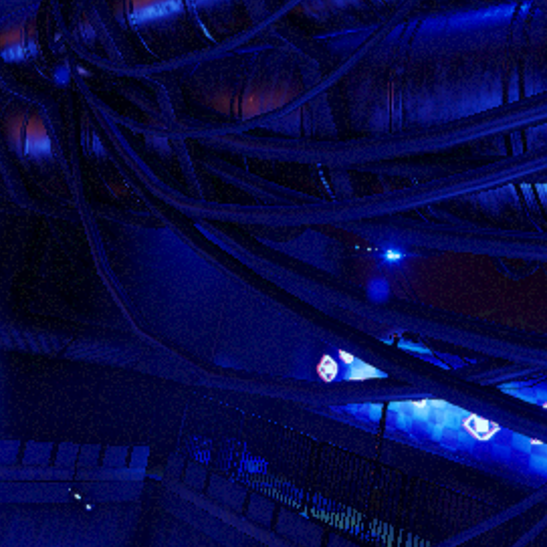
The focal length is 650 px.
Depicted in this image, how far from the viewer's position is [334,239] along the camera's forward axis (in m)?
25.4

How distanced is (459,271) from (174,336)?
9.99 meters

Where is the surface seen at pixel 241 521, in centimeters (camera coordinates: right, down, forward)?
(-97, 626, 1810)

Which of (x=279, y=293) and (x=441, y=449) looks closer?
(x=279, y=293)

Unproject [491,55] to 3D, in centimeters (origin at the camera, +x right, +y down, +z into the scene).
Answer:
(123, -126, 370)

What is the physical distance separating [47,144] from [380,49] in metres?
4.30

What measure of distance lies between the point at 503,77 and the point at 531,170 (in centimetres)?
82

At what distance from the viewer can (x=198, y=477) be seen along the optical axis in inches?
764

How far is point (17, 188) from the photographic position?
7.68m

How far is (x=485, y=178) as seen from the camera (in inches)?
126

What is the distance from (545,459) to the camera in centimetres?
2009

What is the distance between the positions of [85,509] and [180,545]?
9.29 ft

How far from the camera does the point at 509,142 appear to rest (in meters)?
3.72

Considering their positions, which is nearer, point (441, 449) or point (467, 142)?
point (467, 142)

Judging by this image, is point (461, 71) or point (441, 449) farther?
point (441, 449)

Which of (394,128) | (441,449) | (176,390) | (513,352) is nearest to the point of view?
(513,352)

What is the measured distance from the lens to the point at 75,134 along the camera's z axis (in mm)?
6378

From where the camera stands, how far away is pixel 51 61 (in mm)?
5359

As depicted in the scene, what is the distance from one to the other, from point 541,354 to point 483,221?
1.44 m

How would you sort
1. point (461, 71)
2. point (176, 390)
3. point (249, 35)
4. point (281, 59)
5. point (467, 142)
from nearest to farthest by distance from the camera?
1. point (249, 35)
2. point (467, 142)
3. point (461, 71)
4. point (281, 59)
5. point (176, 390)

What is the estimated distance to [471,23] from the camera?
12.6 ft

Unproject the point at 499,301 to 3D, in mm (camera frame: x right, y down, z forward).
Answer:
(7165, 693, 22332)

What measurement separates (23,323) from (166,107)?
14.1 m
